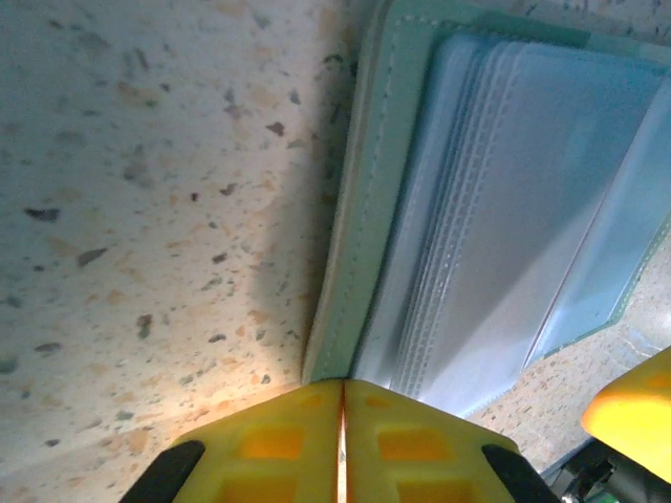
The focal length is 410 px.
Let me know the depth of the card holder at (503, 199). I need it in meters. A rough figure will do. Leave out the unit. 0.08
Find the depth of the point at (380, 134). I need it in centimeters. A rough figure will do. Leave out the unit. 6
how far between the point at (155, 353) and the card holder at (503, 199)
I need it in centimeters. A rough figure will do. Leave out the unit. 7
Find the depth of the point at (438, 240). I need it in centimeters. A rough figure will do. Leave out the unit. 7
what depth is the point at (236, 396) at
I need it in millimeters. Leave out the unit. 80
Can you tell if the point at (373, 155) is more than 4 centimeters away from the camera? Yes.
